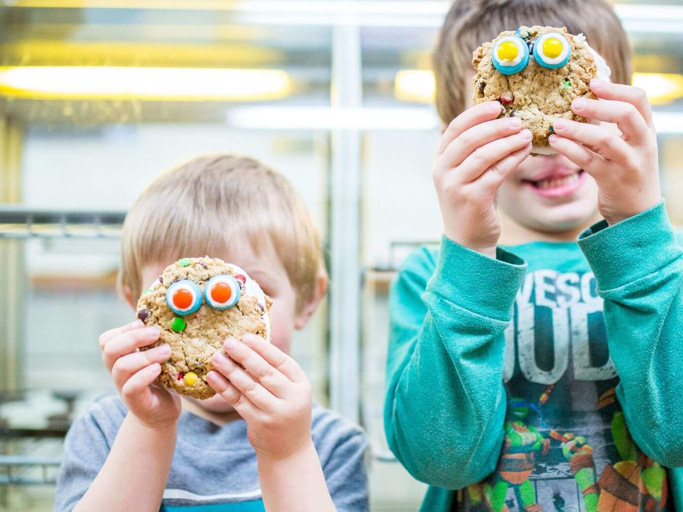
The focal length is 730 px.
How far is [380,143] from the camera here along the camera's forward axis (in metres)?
1.39

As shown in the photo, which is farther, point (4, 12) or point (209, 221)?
point (4, 12)

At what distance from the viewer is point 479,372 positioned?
2.37 feet

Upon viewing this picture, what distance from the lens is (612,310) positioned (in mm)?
718

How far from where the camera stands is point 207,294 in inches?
27.2

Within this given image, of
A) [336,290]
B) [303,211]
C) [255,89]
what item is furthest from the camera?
[255,89]

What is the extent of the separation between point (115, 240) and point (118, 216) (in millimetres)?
113

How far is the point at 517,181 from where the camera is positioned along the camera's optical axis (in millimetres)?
882

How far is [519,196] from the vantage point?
0.89m

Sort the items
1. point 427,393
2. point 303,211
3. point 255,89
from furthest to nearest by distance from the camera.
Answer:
point 255,89
point 303,211
point 427,393

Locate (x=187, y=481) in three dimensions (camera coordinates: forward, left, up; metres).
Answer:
(0.85, 0.18, -0.26)

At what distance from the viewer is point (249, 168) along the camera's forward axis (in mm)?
938

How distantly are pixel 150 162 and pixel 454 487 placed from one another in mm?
955

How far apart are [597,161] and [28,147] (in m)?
1.21

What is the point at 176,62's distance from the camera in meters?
1.38

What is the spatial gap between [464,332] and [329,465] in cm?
26

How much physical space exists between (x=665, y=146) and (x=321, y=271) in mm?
872

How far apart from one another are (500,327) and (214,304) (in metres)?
0.28

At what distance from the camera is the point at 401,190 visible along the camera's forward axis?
141 centimetres

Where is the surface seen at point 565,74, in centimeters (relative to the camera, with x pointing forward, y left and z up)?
(71, -22, 18)

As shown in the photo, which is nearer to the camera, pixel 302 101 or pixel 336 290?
pixel 336 290

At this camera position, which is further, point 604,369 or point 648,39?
point 648,39

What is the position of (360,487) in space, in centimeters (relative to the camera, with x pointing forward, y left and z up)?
(86, -2, -28)
